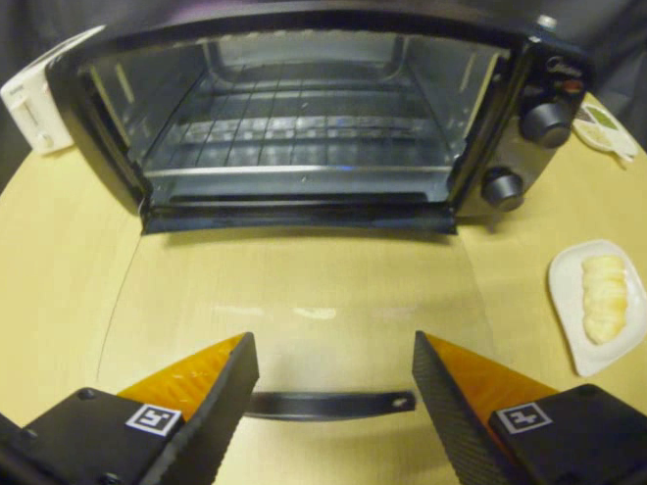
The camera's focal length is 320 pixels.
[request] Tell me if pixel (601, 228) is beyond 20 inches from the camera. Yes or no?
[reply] no
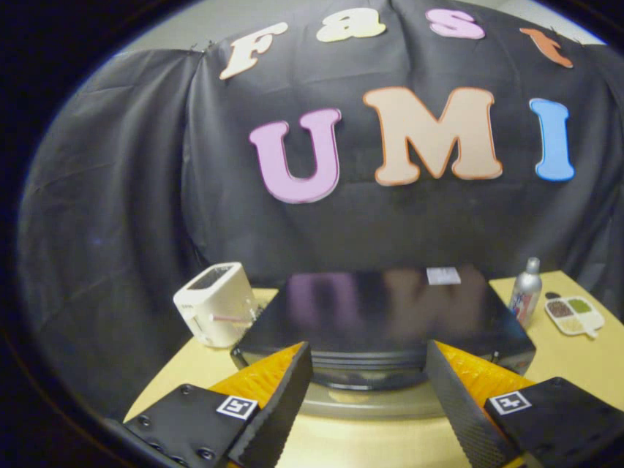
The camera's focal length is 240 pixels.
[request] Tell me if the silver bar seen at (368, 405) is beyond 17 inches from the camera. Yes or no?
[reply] no
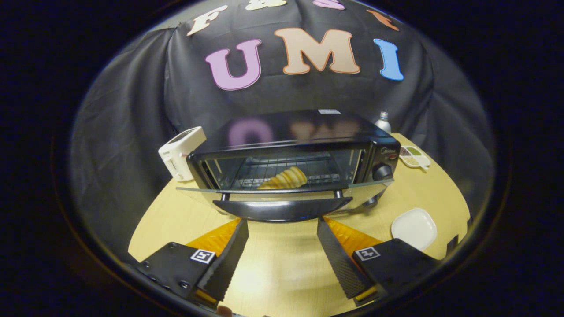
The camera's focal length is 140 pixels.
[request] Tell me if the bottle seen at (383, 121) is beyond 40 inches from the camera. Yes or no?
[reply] no
